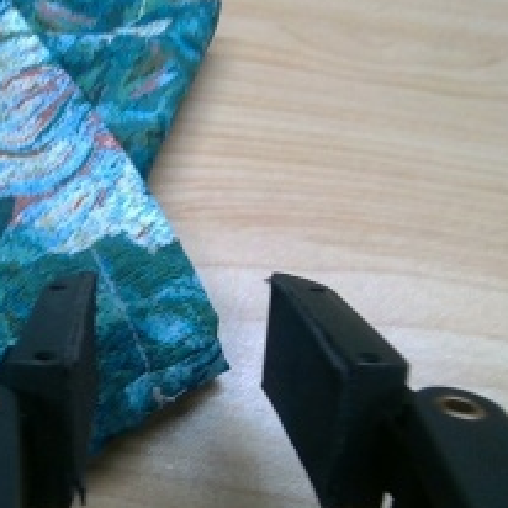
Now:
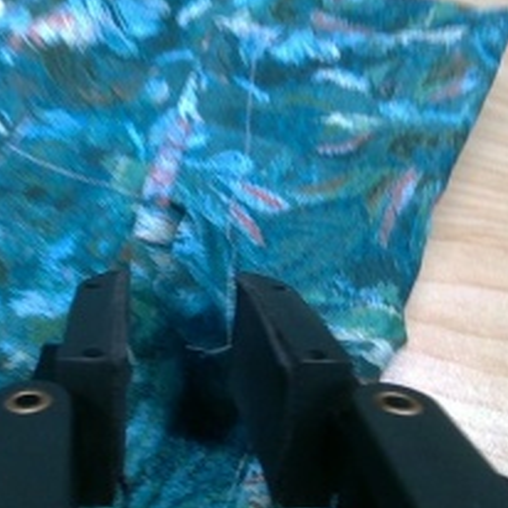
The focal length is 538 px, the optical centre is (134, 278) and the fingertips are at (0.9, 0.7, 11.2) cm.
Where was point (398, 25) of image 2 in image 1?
[115, 13]
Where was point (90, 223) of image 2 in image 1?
out of view
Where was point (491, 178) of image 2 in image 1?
[218, 144]
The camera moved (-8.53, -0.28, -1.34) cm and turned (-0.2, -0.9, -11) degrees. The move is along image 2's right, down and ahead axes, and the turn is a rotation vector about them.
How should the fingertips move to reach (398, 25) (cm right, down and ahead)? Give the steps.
In image 1: (115, 13)
Lens distortion: small
Without the rotation = (115, 13) rotated by (0.2, 0.9, 11) degrees = (175, 13)
Disparity in x = 175 − 398 = -223 px
Pixels from centre = 175 − 134 = 41 px
Depth = (focal length × move right − pixels from centre × move ahead) ÷ disparity = (538 × (-8.53) − 41 × (-1.34)) ÷ (-223) = (-4589.14 − (-54.94)) ÷ (-223) = -4534.2 ÷ (-223) = 20.3 cm
Right of the camera = (x − centre x) × depth ÷ focal length = (398 − 134) × 20.3 ÷ 538 = 10.0 cm
Down from the camera = (y − centre y) × depth ÷ focal length = (25 − 278) × 20.3 ÷ 538 = -9.5 cm
Offset = (right, down, depth) − fingertips = (10.0, -9.5, 20.3) − (0.9, 0.7, 11.2) = (9.1, -10.2, 9.1) cm
Between the fingers? no
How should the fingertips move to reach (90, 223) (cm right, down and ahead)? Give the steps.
In image 1: out of view, so can't triangulate
Depth ≈ 15.6 cm
Right of the camera = (x − centre x) × depth ÷ focal length = (90 − 134) × 15.6 ÷ 538 = -1.3 cm
Down from the camera = (y − centre y) × depth ÷ focal length = (223 − 278) × 15.6 ÷ 538 = -1.6 cm
Offset = (right, down, depth) − fingertips = (-1.3, -1.6, 15.6) − (0.9, 0.7, 11.2) = (-2.2, -2.3, 4.4) cm
Between the fingers? no
